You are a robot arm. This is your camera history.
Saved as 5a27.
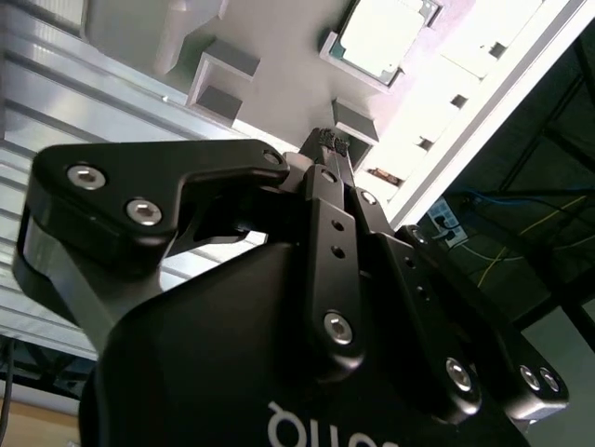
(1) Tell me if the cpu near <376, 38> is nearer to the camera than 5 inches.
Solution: no
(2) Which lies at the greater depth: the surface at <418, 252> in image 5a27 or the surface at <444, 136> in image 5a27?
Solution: the surface at <444, 136> in image 5a27
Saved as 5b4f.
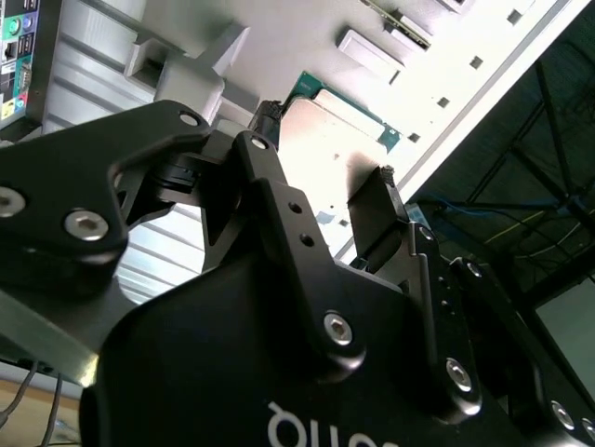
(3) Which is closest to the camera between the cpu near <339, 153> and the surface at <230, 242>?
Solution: the surface at <230, 242>
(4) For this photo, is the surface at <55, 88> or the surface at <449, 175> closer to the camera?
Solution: the surface at <55, 88>
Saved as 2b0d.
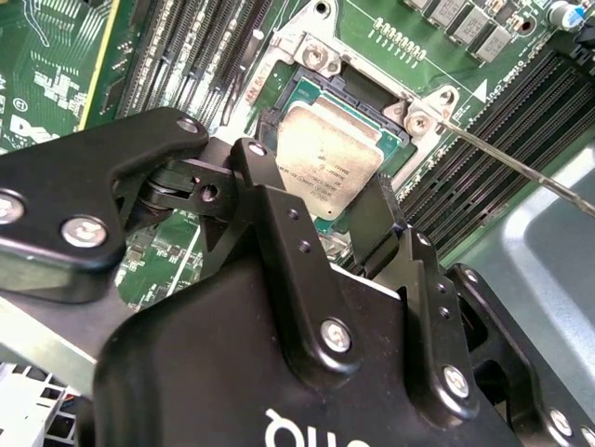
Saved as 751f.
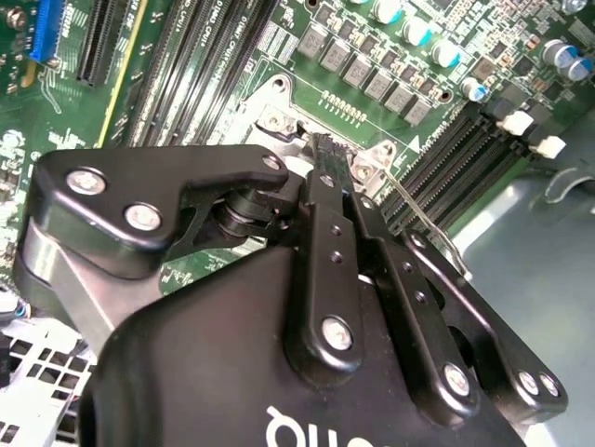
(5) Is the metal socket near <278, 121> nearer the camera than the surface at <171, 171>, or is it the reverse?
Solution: the surface at <171, 171>
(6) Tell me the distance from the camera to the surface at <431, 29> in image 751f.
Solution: 5.6 inches
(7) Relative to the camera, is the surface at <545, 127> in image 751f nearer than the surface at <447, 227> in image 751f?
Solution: yes
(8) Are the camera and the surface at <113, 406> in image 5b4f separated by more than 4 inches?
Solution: no
